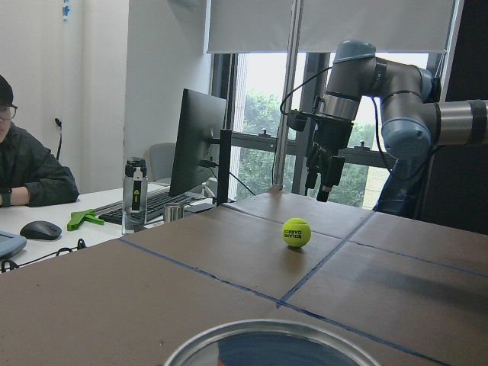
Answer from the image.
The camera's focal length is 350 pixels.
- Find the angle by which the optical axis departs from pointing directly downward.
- approximately 79°
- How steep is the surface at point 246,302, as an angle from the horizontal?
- approximately 0°
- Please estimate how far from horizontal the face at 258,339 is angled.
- approximately 1°
